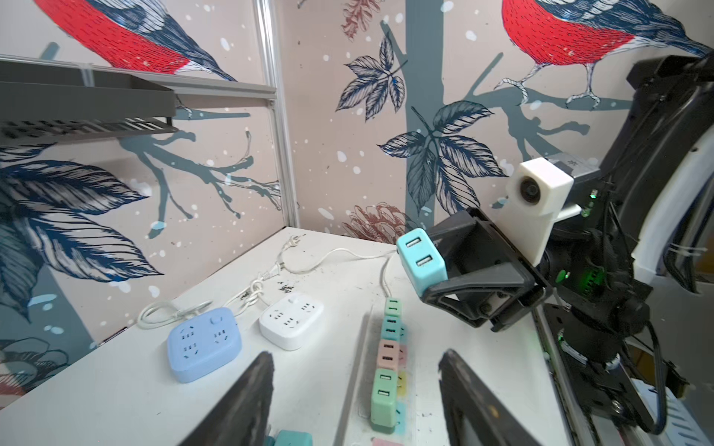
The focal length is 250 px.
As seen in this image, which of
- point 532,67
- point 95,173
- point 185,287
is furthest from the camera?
point 185,287

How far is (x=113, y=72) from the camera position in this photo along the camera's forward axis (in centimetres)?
40.5

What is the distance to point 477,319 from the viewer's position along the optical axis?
0.723 feet

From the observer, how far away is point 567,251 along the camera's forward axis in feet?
0.924

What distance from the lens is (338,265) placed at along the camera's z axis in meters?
0.651

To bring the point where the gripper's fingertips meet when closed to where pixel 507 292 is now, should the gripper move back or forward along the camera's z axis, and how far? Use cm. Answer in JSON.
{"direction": "forward", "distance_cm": 10.3}

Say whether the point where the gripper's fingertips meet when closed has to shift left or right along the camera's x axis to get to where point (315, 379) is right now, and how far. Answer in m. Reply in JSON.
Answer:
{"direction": "left", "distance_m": 0.058}

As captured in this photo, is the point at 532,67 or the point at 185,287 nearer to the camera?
the point at 532,67

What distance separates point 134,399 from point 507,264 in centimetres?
50.9

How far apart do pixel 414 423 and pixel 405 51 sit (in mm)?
677

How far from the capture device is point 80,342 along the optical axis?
44.3 centimetres

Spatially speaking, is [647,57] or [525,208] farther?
[647,57]

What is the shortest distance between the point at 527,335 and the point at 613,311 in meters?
0.152

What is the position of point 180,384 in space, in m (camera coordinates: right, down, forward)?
(-0.262, 0.234, 0.375)

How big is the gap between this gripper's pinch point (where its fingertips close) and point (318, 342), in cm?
38.0

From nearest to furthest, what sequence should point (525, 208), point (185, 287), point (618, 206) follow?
point (525, 208), point (618, 206), point (185, 287)

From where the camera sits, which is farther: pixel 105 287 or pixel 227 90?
pixel 227 90

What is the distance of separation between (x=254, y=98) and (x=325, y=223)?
1.405 ft

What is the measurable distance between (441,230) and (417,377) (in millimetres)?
253

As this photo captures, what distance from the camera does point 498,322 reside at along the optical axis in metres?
0.227

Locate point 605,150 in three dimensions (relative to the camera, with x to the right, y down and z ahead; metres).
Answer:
(0.535, -0.134, 0.536)

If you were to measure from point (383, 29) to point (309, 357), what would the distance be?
67.9 centimetres

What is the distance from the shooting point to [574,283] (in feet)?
0.967

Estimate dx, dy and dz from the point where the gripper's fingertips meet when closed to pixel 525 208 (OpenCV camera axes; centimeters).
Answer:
(13.5, -5.7, 10.4)

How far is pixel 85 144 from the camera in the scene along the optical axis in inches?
17.01

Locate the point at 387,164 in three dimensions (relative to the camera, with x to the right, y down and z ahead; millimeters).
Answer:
(92, -141, 719)

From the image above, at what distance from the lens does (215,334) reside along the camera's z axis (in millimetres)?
415
